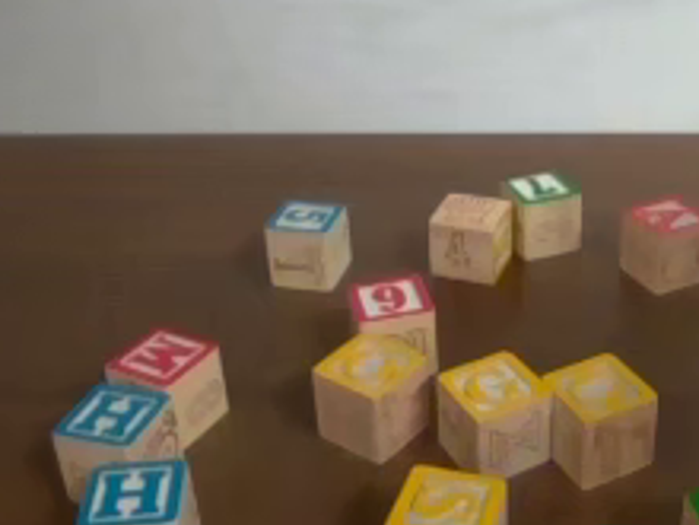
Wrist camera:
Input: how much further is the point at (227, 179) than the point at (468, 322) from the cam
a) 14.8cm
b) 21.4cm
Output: a
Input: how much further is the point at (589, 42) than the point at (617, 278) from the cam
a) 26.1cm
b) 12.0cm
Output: b
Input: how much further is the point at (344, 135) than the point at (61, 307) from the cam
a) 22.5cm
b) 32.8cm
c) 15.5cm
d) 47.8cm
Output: c
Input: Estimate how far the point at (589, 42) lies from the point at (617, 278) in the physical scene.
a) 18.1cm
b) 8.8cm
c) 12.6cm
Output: a
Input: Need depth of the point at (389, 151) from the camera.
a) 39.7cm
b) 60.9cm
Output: b
